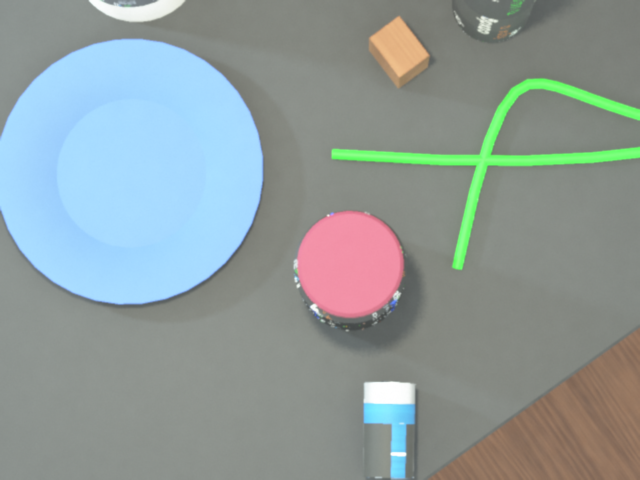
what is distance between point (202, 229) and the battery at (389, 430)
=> around 18.2 centimeters
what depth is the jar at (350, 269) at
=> around 105.7 centimeters
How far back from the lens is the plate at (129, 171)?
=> around 116.8 centimeters
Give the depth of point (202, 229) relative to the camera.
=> around 115.7 centimeters
